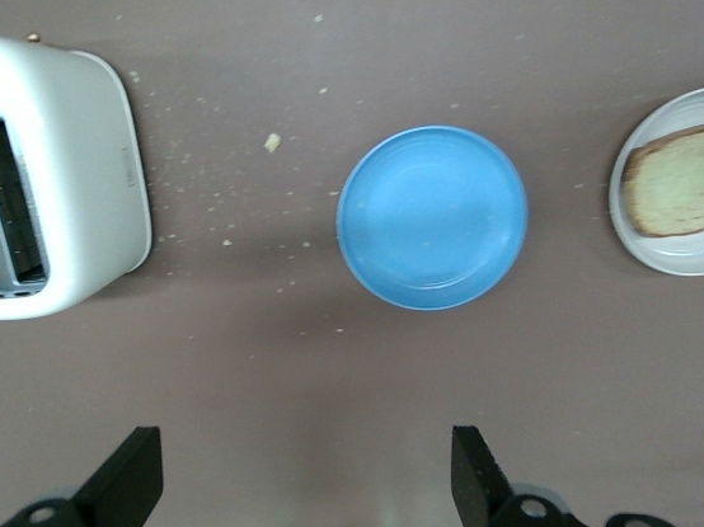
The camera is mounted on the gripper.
Question: offset fingertips→the toaster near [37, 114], gripper frame, all three axes
In inches, please.
Answer: 8.5 inches to the left, 5.7 inches up and 8.4 inches forward

Question: Determine how far the end effector tips are from the plate near [432, 206]. In inches, please.
Answer: Approximately 15.8 inches

